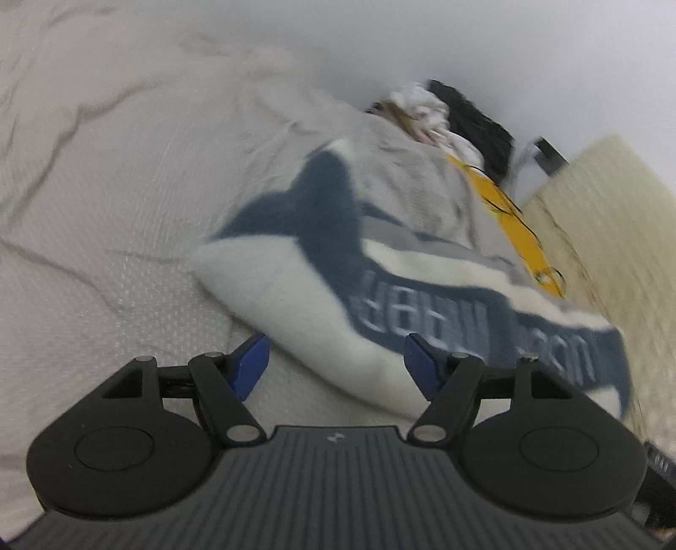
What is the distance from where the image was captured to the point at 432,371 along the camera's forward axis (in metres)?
0.104

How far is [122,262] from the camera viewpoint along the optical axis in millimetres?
171

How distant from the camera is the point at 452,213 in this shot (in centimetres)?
43.7

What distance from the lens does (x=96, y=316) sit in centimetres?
14.1

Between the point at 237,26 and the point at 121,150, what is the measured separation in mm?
799

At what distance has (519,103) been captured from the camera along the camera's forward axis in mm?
918

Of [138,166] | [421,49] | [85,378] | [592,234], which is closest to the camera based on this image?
[85,378]

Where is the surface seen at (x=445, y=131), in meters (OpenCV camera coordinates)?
(0.303, -0.385, 0.787)

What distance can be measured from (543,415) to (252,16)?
1.056 m

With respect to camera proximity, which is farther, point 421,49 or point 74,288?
point 421,49

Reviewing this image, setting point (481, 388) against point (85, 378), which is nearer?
point (481, 388)

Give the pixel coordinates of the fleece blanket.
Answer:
[304, 271]

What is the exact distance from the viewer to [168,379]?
0.085 meters

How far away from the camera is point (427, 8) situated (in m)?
0.689

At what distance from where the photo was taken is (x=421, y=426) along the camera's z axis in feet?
0.208

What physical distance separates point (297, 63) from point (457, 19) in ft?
2.060

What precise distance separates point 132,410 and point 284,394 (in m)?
0.124

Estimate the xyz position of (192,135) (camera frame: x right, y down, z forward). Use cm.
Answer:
(-14.9, -13.8, 28.1)
